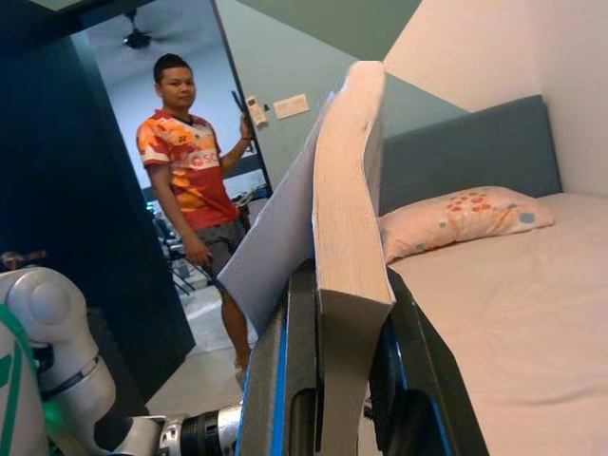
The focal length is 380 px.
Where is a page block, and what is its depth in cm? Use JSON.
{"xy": [347, 210], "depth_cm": 8.6}
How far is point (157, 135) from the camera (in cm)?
165.9
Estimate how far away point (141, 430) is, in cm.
39.1
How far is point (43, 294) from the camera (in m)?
0.340
